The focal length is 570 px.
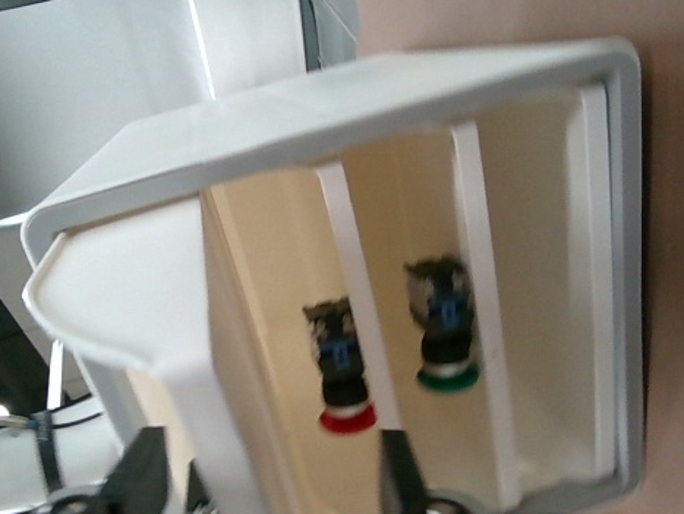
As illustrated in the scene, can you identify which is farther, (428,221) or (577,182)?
(428,221)

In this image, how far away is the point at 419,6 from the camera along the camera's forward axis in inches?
20.16

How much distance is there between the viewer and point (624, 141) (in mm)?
285

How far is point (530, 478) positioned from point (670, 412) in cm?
9.9

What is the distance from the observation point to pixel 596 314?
33.1 cm

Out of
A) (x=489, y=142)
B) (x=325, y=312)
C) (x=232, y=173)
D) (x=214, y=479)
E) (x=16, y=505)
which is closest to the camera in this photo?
(x=214, y=479)

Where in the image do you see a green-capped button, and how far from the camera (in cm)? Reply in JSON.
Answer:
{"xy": [448, 375], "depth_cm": 34.8}

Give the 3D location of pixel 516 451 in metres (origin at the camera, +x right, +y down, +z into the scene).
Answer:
(0.105, 0.118, 0.348)

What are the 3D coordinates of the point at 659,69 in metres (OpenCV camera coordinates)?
(0.148, -0.087, 0.273)

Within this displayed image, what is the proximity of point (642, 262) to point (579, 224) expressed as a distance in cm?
4.0

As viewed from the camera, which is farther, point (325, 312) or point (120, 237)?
point (325, 312)

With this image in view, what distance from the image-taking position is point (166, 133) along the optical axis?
1.189ft

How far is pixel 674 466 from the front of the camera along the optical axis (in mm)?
337

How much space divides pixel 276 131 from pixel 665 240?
205 mm

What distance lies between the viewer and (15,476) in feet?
1.59

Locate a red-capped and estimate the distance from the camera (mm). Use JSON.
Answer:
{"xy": [346, 416], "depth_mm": 349}

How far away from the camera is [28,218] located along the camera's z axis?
0.746 ft

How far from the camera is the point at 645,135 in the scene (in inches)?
11.55

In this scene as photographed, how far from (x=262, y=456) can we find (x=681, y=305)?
24.4 centimetres
